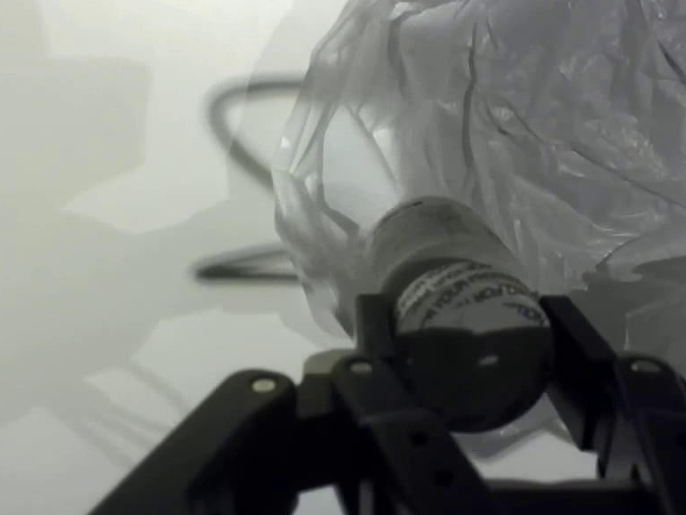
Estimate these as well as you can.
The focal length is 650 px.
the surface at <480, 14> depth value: 26.9 centimetres
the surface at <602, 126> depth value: 28.5 centimetres
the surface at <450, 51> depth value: 27.5 centimetres
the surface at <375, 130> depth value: 28.7 centimetres
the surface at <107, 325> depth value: 33.8 centimetres
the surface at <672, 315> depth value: 30.6 centimetres
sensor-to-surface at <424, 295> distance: 15.7 centimetres
